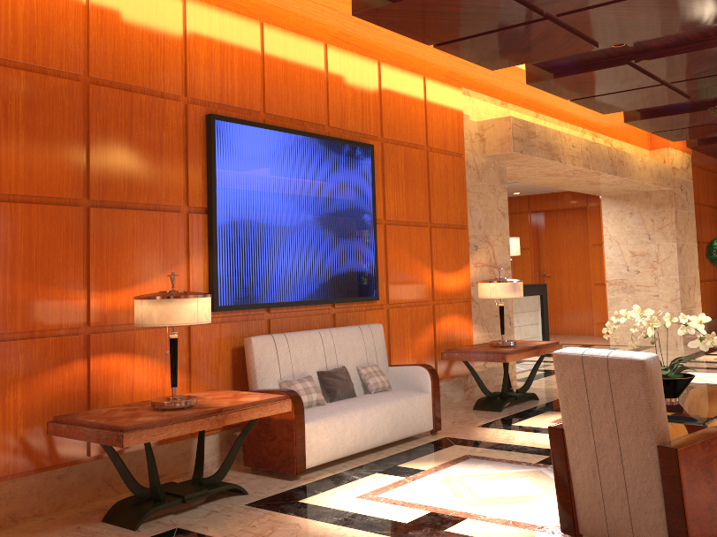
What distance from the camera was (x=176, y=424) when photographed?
437 cm

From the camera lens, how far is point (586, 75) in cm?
769

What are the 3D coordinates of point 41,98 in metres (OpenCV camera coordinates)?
(-1.93, -1.03, 4.70)

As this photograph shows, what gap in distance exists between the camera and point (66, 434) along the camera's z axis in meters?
4.42

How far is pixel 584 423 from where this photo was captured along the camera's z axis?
3777 mm

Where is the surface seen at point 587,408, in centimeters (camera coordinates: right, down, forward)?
(108, 66, 375)

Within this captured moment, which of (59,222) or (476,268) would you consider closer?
(59,222)

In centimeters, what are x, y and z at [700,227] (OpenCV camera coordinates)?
(712, -86, 1629)

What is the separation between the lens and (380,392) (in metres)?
6.48

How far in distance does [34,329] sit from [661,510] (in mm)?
3502

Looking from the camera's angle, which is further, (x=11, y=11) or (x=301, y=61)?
(x=301, y=61)

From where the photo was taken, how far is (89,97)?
497 cm

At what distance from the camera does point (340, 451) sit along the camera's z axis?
568 cm

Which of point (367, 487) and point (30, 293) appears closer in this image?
point (30, 293)

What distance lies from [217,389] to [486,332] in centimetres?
410

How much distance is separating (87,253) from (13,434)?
115cm

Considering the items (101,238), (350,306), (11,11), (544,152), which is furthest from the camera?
(544,152)

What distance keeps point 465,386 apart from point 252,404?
418 centimetres

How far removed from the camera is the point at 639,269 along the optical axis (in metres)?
14.2

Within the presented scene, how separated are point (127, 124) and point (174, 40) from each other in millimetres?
779

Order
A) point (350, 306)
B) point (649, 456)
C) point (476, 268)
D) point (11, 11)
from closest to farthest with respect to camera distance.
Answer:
point (649, 456) → point (11, 11) → point (350, 306) → point (476, 268)

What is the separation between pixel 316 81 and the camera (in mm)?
6734

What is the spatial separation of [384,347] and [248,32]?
9.50 ft
